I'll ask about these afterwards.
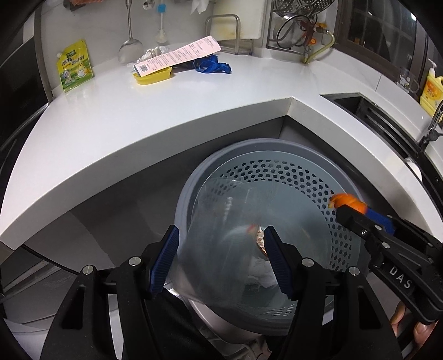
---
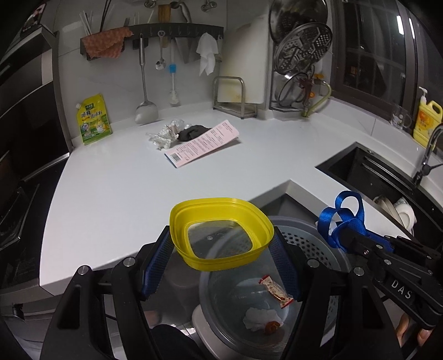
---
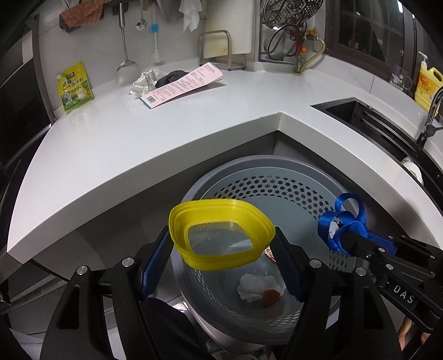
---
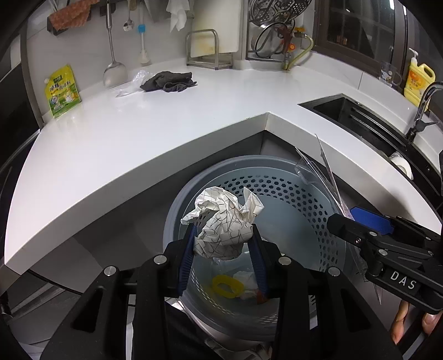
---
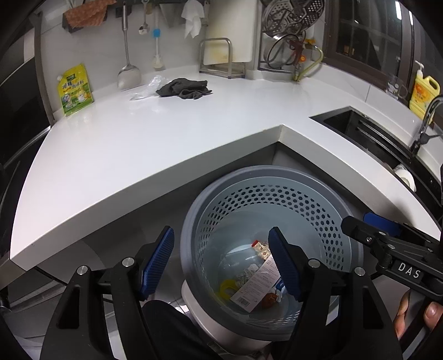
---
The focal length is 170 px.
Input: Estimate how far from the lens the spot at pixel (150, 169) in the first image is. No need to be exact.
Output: Maybe 185 millimeters.
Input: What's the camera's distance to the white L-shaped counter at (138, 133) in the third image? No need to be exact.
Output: Somewhere near 206 millimeters.
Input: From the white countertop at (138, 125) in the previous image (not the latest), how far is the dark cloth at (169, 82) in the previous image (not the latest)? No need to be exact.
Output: Looks like 180 millimeters.
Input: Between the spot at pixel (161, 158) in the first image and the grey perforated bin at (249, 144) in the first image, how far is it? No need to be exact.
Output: Just about 131 millimeters.
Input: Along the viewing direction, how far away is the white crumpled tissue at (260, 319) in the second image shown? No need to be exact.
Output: The depth is 343 millimeters.
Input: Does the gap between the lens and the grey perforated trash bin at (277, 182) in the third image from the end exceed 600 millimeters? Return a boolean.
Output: false
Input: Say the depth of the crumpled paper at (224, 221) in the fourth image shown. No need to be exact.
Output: The depth is 111 millimeters.
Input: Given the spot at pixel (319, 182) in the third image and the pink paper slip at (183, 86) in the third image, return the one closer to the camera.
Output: The spot at pixel (319, 182) in the third image, by the look of it.
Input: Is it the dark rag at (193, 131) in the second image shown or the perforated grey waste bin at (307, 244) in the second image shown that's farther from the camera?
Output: Probably the dark rag.
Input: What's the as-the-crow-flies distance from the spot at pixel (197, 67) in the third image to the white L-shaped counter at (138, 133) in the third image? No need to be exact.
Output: ~607 millimeters
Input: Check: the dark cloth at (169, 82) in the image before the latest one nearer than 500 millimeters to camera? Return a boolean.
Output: true
